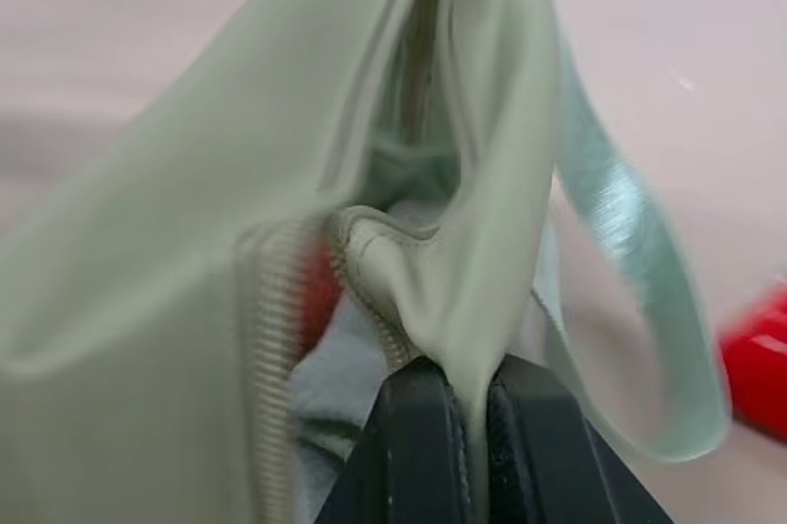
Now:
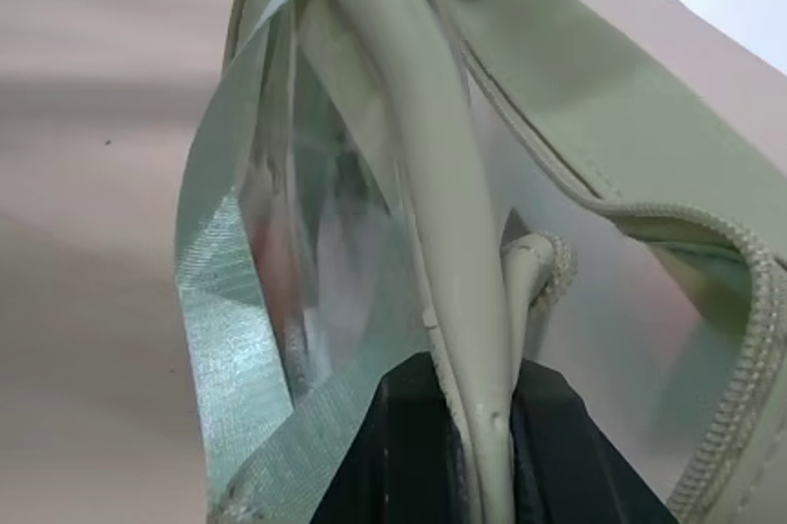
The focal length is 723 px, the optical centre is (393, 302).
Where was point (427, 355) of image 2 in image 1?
on the gripper
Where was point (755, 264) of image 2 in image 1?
moved
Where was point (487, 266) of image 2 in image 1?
moved
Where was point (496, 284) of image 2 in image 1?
moved
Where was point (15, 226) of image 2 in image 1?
out of view
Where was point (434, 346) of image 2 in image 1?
moved
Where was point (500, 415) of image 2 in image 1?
moved
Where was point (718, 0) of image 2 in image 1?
out of view
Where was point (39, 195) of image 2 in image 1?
out of view
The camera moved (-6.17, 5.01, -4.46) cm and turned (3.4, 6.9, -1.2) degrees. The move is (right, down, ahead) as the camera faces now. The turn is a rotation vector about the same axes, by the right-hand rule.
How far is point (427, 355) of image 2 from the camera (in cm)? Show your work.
In image 1: it moves with the camera, so can't triangulate
Estimated depth ≈ 8.2 cm
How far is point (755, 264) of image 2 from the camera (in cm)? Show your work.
In image 1: it moved, so can't triangulate
Estimated depth ≈ 8.0 cm
